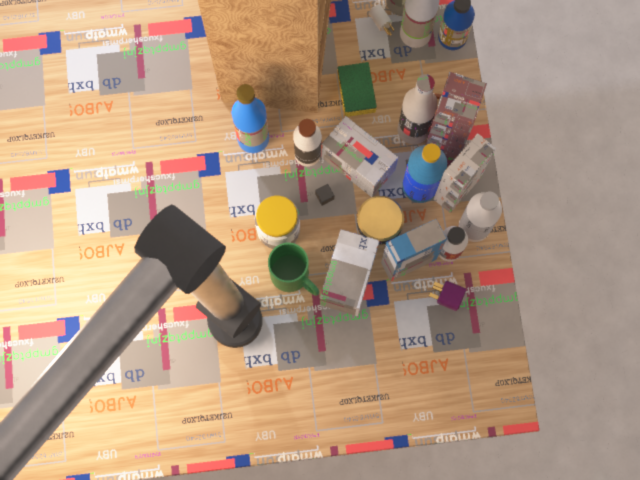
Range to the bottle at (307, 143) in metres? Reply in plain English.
The depth is 1.87 m.
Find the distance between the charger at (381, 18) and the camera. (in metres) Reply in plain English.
Maybe 2.02 m.
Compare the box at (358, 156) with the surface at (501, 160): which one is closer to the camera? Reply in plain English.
The box at (358, 156), I think.
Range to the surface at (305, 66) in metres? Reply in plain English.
Its depth is about 1.79 m.
